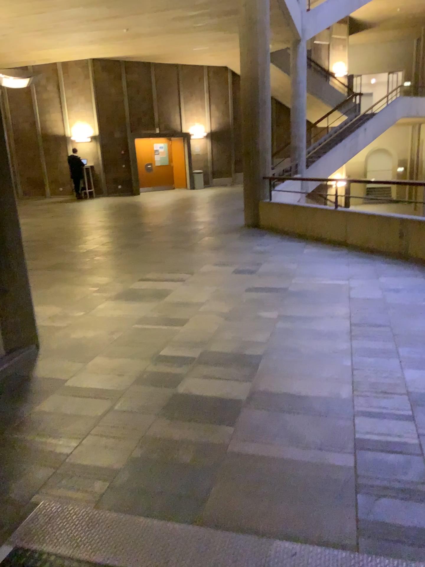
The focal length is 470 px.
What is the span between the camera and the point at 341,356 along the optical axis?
3277 mm

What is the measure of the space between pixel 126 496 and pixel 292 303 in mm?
2739

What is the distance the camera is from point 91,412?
2.69 m

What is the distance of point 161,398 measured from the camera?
281cm

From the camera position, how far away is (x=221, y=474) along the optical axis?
7.00ft

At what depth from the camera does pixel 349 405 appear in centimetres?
266

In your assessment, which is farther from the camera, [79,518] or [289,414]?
[289,414]

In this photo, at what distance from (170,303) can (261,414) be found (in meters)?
2.16

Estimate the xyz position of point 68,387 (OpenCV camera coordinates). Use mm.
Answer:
(-914, 705, 3000)

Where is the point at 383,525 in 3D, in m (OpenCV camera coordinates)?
(0.66, 0.95, 1.80)

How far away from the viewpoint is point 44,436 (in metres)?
2.48

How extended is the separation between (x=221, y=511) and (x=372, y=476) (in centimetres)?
70

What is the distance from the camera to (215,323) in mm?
4016

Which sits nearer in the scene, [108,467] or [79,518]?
[79,518]

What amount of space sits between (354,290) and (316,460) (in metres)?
2.75

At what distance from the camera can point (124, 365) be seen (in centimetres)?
329

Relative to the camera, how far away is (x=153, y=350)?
353cm

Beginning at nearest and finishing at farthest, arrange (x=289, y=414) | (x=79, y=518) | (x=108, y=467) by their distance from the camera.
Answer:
(x=79, y=518) < (x=108, y=467) < (x=289, y=414)

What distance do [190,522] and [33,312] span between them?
317cm

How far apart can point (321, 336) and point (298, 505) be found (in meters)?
1.84

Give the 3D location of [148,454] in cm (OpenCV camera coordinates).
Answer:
(-31, 86, 229)

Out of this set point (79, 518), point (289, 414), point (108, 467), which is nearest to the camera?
point (79, 518)
